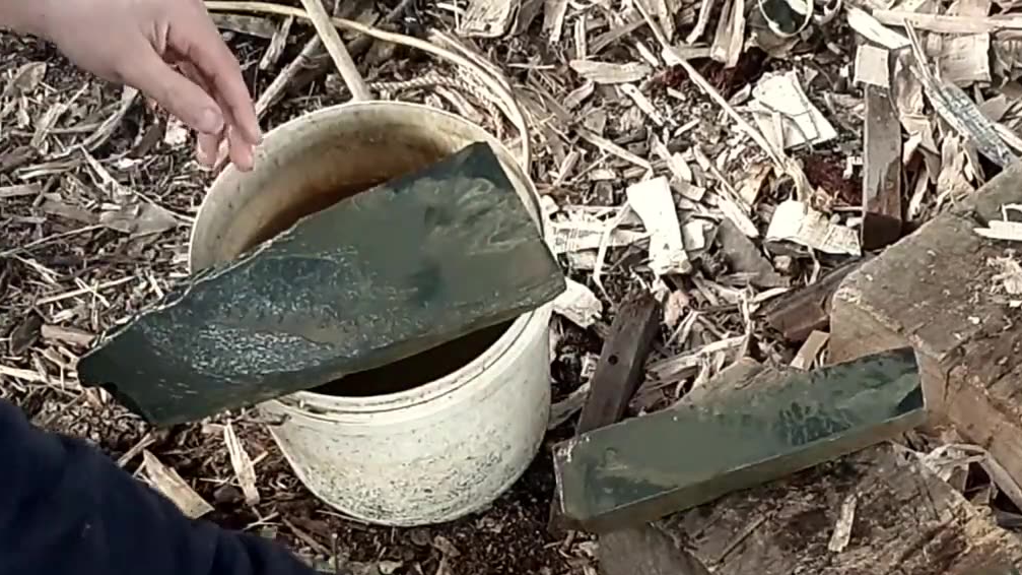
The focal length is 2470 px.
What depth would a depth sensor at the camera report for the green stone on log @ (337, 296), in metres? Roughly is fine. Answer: 1.8 m
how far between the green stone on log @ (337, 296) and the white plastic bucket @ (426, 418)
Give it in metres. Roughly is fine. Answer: 0.1 m
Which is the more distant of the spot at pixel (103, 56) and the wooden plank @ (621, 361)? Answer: the wooden plank @ (621, 361)
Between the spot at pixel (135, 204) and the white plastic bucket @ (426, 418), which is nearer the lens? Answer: the white plastic bucket @ (426, 418)
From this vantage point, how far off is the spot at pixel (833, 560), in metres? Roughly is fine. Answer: 1.6 m
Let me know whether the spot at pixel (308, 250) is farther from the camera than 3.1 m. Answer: no
